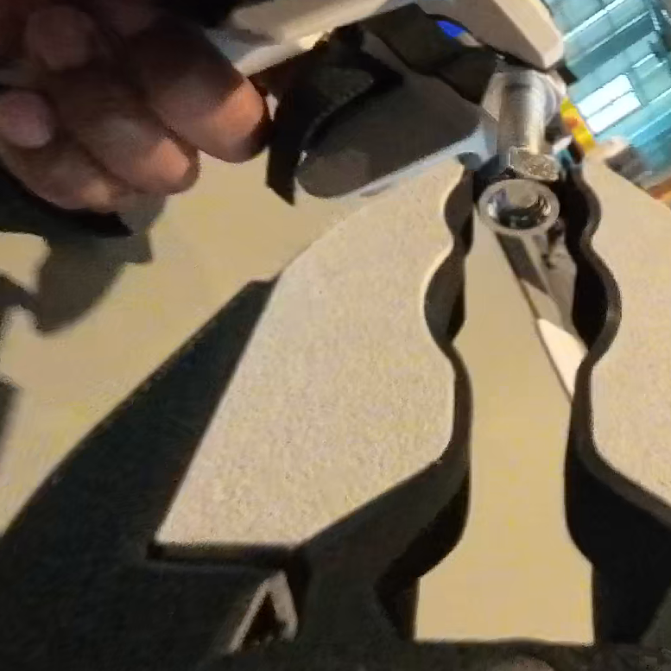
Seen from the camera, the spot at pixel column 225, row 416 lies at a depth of 0.082m.
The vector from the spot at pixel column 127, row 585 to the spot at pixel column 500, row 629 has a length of 0.282m.
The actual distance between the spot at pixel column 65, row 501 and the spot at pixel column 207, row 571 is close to 0.017m.
